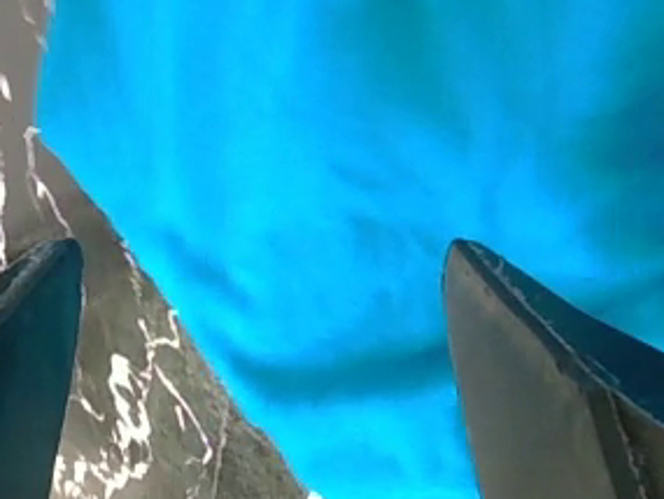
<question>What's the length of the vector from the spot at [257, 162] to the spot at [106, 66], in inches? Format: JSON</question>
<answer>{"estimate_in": 2.4}</answer>
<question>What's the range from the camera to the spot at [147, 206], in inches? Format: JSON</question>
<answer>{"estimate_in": 9.5}</answer>
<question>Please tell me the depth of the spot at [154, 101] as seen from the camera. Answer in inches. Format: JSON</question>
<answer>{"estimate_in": 8.8}</answer>
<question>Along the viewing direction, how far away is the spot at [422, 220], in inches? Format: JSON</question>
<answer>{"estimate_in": 7.0}</answer>
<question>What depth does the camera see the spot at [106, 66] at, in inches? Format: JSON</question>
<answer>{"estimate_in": 9.2}</answer>
